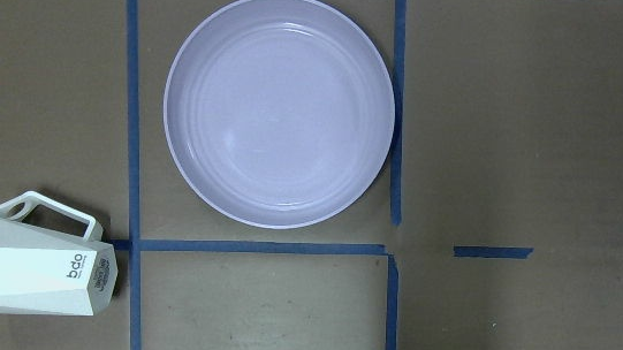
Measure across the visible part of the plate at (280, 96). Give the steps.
Real size ≈ 19.9 cm
Edges: (164, 111), (393, 111)
Size in the image = 393 - 164 = 229 px
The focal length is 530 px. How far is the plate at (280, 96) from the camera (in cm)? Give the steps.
Depth = focal length * real size / size in the image = 530 * 19.9 / 229 = 46.1 cm
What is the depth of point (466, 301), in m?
0.502
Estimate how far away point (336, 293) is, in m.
0.500
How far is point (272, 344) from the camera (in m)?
0.504
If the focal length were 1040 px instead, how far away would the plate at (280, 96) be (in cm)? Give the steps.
Depth = focal length * real size / size in the image = 1040 * 19.9 / 229 = 90.4 cm
